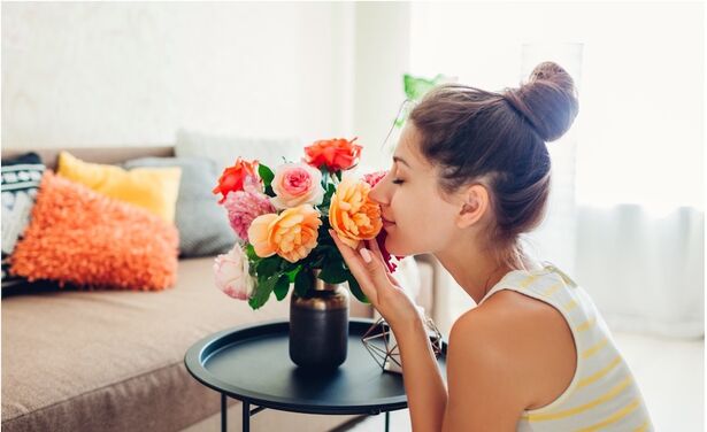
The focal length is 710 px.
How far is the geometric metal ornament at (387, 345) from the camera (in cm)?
151.6
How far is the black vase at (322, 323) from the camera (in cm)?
140.8
